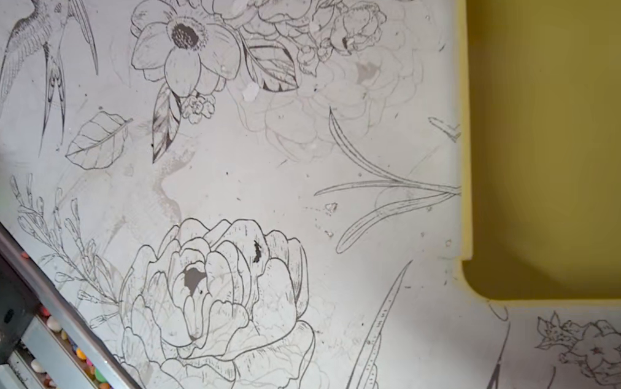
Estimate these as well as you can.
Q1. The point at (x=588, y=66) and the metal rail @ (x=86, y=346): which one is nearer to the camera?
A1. The point at (x=588, y=66)

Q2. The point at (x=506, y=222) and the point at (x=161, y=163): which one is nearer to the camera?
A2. The point at (x=506, y=222)

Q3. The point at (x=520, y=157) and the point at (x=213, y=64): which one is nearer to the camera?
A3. The point at (x=520, y=157)

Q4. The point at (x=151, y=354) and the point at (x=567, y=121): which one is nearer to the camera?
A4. The point at (x=567, y=121)

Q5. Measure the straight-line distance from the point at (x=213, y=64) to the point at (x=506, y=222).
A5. About 19.8cm

